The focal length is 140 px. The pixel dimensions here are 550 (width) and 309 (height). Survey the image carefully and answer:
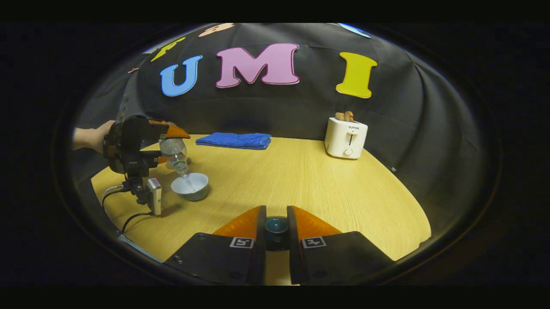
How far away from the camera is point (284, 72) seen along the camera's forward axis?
0.453 meters

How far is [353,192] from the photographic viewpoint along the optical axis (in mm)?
296

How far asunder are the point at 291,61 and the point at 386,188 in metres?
0.612

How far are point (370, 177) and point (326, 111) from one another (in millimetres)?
377

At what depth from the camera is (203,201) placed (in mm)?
263

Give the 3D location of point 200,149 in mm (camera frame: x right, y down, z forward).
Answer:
(-312, -94, 551)

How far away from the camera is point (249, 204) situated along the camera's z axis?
0.872 ft

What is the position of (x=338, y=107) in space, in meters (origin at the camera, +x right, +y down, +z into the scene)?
(0.292, -0.307, 0.525)

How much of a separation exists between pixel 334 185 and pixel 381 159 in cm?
56.5

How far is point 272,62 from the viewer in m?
0.425

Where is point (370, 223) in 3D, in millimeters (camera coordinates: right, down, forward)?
(186, 120, 202)

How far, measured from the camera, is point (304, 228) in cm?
9.7

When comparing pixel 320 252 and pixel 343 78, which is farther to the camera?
pixel 343 78

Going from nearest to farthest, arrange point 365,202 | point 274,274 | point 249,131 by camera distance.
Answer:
point 274,274, point 365,202, point 249,131

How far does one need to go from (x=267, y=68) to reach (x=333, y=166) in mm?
507

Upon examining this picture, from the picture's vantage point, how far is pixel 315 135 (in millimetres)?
655

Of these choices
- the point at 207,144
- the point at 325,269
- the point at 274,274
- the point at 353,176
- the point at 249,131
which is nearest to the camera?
the point at 325,269

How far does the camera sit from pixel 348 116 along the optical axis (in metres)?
0.474

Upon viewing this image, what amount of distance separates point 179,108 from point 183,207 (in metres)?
0.726

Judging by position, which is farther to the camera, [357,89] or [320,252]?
[357,89]

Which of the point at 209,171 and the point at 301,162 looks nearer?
the point at 209,171

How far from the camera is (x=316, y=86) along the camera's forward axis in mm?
476

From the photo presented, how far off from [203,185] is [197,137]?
0.557m
